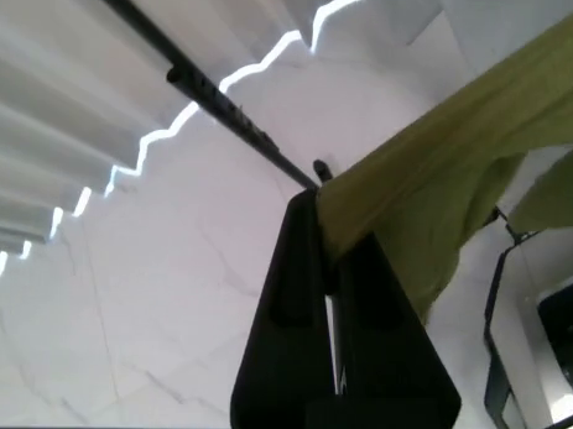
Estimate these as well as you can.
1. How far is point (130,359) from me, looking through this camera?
I'd say 1293 millimeters.
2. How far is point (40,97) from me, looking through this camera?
I'd say 1189 millimeters.
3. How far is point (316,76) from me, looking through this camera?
I'd say 1333 millimeters.
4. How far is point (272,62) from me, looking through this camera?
I'd say 1416 millimeters.
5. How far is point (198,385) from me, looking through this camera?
I'd say 1177 millimeters.
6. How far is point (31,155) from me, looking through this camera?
I'd say 1313 millimeters.
